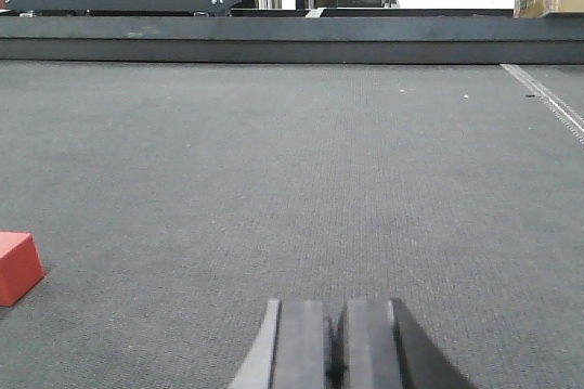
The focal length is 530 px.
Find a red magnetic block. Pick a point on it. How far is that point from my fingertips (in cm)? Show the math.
Where the fingertips would meet: at (329, 323), depth ≈ 12.0 cm
Red magnetic block: at (12, 270), depth ≈ 34.2 cm
Ahead = object depth - fingertip depth = 34.2 - 12.0 = 22.2 cm
Right of the fingertips ≈ -20.1 cm
Down from the fingertips ≈ 2.1 cm
Distance = sqrt(ahead^2 + right^2 + down^2) = sqrt(22.2^2 + (-20.1)^2 + 2.1^2) = 30.0 cm
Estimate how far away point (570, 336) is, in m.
0.31
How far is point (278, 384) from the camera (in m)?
0.08
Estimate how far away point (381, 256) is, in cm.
38.9
